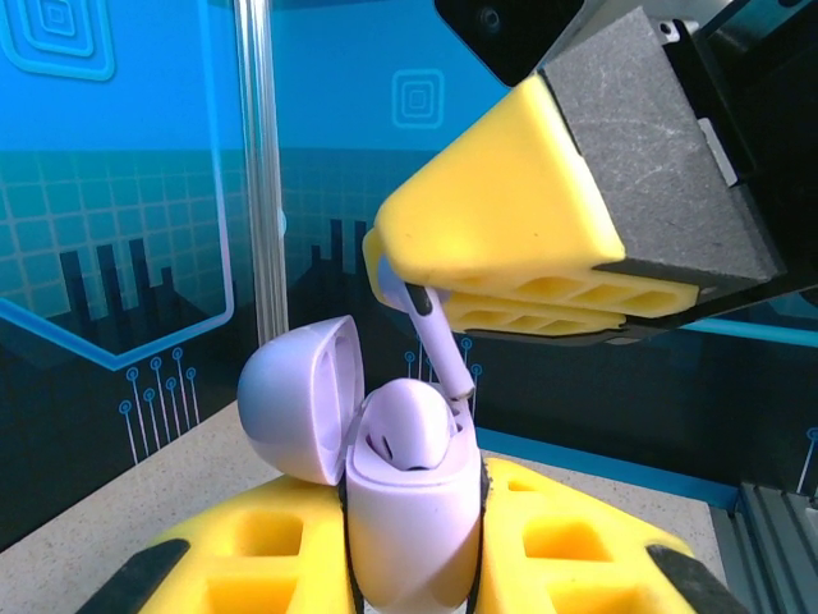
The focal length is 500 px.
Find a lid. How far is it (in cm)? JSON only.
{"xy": [302, 380], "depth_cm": 7.4}
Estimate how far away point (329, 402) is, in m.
0.08
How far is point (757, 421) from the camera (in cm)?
61.8
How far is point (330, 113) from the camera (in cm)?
73.4
